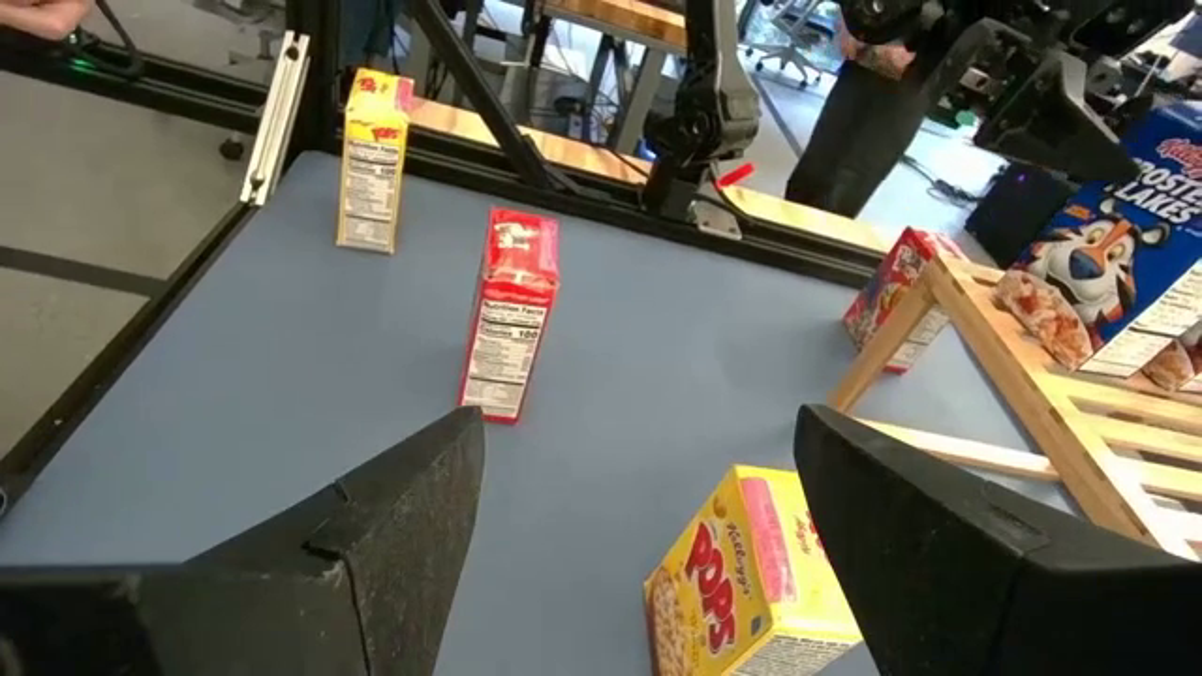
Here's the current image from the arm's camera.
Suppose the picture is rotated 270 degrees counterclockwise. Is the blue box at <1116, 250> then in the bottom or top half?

bottom

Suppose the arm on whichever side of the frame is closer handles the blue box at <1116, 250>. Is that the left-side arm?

no

